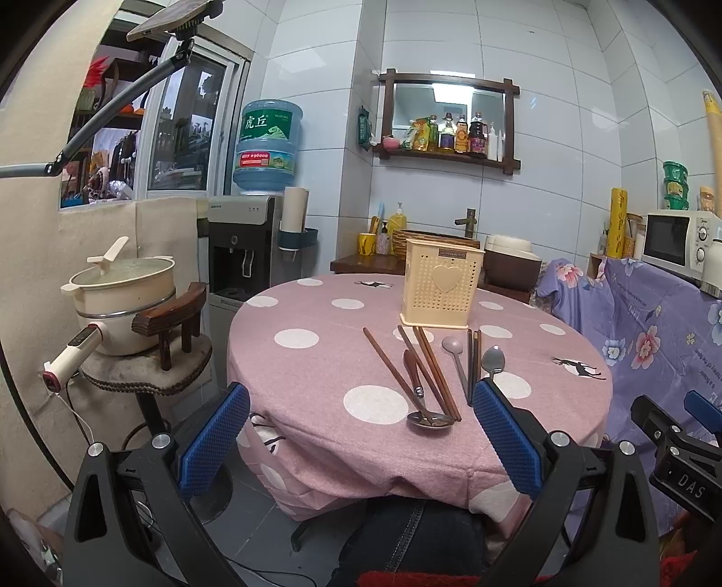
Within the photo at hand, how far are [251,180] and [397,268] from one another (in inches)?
26.19

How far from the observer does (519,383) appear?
0.330m

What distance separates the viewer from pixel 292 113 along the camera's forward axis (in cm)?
88.2

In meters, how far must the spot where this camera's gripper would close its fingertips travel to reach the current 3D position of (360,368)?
0.226

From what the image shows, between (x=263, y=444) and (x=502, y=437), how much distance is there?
291mm

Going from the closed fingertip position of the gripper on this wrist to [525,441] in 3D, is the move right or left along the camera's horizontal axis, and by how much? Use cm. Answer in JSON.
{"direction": "right", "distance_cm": 5.1}

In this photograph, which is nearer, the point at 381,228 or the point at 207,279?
the point at 207,279

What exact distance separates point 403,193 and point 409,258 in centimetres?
102.1

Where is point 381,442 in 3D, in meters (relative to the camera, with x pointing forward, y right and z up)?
(0.227, 0.018, -0.126)

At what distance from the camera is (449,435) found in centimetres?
23.6

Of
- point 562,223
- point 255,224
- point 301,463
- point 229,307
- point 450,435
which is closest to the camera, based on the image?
point 450,435

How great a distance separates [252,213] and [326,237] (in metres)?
0.347

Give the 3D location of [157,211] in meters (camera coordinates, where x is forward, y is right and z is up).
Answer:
(0.751, -0.730, 0.323)

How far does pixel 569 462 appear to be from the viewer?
5.2 cm

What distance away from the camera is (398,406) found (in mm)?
280

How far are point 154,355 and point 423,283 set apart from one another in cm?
57.1

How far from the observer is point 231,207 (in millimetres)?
913

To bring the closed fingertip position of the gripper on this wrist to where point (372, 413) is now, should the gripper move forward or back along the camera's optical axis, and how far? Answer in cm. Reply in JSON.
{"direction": "forward", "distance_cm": 13.7}

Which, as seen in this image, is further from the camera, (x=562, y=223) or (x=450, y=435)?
(x=562, y=223)

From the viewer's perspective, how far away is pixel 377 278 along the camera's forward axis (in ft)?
2.838

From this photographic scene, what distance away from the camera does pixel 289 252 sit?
99.8 centimetres

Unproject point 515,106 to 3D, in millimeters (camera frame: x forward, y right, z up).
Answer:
(1028, 824, 1049)

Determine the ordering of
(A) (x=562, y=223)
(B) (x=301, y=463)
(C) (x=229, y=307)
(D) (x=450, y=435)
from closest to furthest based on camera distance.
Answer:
(D) (x=450, y=435), (B) (x=301, y=463), (C) (x=229, y=307), (A) (x=562, y=223)

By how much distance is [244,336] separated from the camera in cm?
40.5

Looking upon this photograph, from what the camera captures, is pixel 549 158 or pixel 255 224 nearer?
pixel 255 224

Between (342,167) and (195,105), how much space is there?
761mm

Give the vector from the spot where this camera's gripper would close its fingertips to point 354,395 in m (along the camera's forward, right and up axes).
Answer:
(0.164, -0.008, -0.068)
